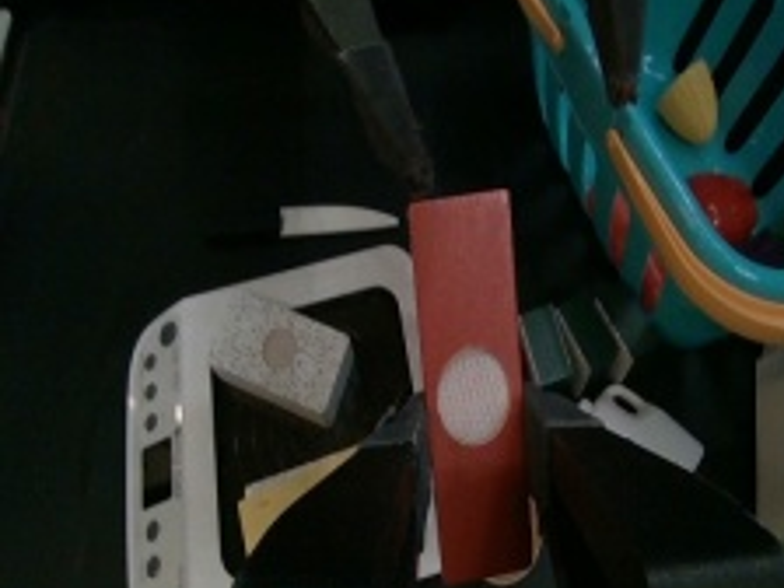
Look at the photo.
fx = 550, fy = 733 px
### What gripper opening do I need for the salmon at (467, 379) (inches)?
Looks like 0.9 inches.

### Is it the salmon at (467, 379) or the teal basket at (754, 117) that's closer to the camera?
Looks like the salmon.

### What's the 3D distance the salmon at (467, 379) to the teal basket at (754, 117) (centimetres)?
Approximately 33.5 centimetres.

